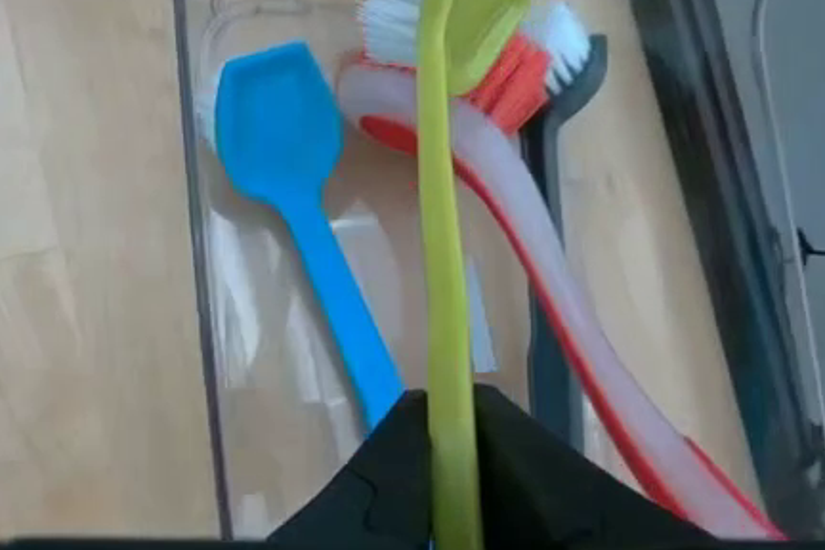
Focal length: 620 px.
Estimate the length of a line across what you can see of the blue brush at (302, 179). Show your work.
Real size ≈ 11.6 cm
Opposite edges: (242, 58), (396, 367)
Apparent size = √((396 - 242)² + (367 - 58)²) = 345 px
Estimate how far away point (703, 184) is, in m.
0.277
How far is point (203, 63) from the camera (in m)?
0.219
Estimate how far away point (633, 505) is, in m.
0.064
